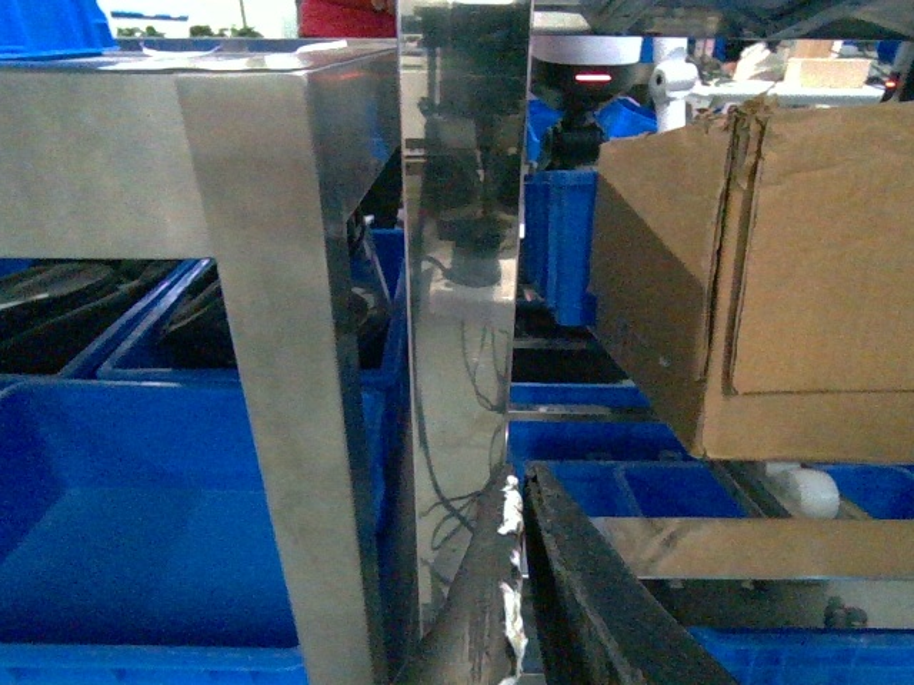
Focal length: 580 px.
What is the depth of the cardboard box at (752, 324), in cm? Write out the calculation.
Physical size ≈ 20.0 cm
Edge pixels: (752, 103), (752, 458)
Apparent size = 458 - 103 = 355 px
Distance from the camera = focal length · physical size / apparent size = 580 · 20.0 / 355 = 32.7 cm
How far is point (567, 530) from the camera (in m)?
0.079
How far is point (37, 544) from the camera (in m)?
0.644
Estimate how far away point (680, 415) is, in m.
0.374
